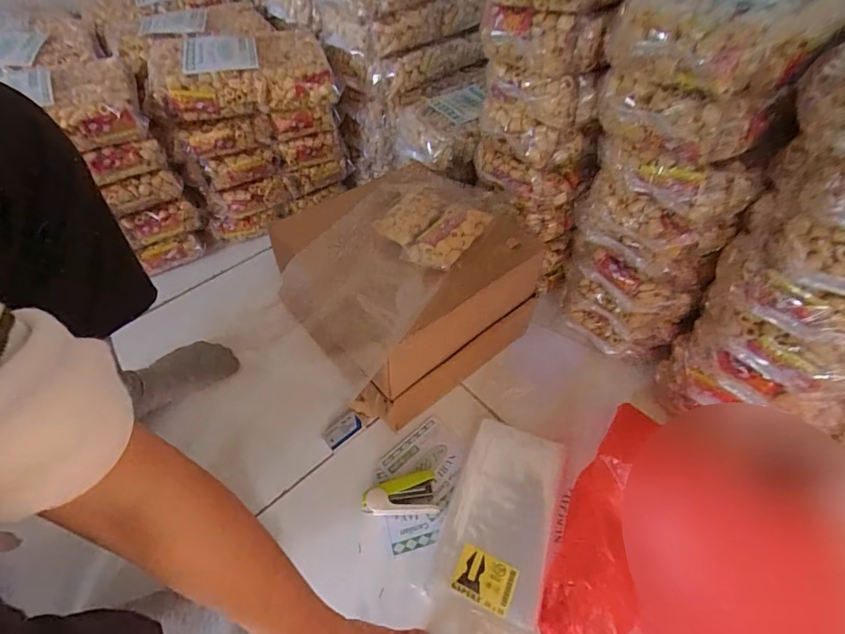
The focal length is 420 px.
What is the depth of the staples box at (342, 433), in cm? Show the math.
Edges: (325, 442), (359, 415)
Real size ≈ 5.7 cm
Size in the image = √((359 - 325)² + (442 - 415)²) = 43 px
Depth = focal length × real size / size in the image = 420 × 5.7 / 43 = 55.7 cm
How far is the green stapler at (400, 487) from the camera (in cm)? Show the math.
Edges: (364, 511), (436, 505)
Real size ≈ 8.7 cm
Size in the image = √((436 - 364)² + (511 - 505)²) = 72 px
Depth = focal length × real size / size in the image = 420 × 8.7 / 72 = 50.7 cm
